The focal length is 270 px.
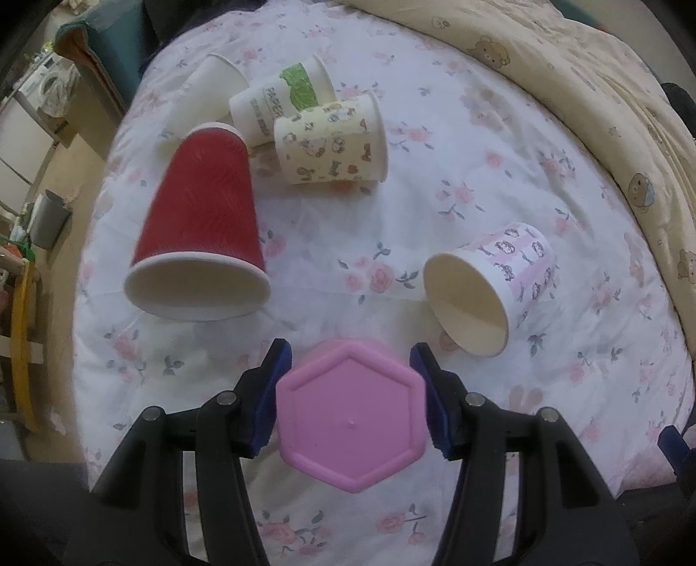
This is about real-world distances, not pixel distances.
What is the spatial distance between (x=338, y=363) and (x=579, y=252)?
269mm

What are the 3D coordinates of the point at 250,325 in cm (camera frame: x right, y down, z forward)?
(-6.7, 3.1, 17.1)

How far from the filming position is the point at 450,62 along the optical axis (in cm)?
27.3

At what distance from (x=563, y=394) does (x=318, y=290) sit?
0.740 ft

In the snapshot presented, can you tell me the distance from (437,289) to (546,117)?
1.046 feet

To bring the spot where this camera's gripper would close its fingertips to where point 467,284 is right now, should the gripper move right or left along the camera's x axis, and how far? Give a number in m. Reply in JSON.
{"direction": "right", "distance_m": 0.064}

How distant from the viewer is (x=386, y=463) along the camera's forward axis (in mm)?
70

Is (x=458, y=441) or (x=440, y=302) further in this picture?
(x=440, y=302)

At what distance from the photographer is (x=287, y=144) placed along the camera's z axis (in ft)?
0.51

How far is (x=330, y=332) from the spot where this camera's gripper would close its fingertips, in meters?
0.04

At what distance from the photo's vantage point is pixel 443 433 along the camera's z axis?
6.9 cm

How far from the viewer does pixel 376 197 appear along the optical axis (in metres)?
0.20

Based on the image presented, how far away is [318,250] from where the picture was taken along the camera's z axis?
189mm

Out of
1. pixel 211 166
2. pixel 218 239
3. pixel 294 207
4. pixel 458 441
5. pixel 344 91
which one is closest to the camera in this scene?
pixel 458 441

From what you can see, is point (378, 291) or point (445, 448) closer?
point (445, 448)

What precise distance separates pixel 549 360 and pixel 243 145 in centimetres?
29.9

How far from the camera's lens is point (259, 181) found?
0.663ft

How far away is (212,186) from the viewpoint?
127mm

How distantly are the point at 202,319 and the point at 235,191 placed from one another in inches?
3.58

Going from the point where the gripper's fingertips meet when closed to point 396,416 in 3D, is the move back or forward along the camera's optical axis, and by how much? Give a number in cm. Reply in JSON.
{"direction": "back", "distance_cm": 5.5}

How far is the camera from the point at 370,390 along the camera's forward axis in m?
0.08

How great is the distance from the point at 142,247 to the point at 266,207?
0.11m

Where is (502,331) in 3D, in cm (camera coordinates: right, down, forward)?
(7.9, 2.7, 12.1)

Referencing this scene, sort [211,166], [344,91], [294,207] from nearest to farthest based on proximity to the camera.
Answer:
[211,166] < [294,207] < [344,91]

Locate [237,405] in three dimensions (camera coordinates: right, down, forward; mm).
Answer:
(-36, 40, 73)

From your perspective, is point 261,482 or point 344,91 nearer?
point 261,482

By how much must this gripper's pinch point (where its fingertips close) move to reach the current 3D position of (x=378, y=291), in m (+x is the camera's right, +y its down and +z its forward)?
(0.020, -0.027, 0.052)
